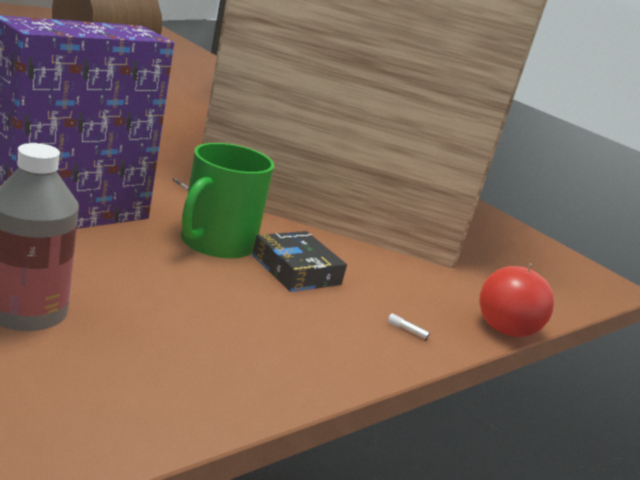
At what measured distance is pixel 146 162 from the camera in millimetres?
806

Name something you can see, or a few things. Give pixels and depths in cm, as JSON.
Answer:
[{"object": "battery", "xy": [408, 327], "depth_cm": 74.0}, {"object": "box", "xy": [299, 260], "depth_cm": 77.6}]

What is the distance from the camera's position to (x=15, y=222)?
56.0cm

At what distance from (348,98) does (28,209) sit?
424 millimetres

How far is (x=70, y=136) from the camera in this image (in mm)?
727

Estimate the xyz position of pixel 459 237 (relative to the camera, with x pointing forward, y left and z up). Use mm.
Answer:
(899, -172, 3)

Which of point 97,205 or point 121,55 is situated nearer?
point 121,55

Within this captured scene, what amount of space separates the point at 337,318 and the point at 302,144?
10.08 inches

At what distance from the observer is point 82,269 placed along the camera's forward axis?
0.711 m

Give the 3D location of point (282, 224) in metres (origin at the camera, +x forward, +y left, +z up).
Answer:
(0.920, 0.047, 0.020)

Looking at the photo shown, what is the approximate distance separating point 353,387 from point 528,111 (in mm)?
5004

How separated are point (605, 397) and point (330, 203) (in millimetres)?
1321

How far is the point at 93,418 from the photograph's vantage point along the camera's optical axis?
0.528 metres

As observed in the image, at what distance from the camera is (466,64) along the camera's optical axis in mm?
823

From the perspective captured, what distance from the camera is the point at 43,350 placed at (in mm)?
585

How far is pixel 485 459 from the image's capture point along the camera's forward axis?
156.5cm

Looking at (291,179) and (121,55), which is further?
(291,179)

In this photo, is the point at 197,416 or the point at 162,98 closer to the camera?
the point at 197,416
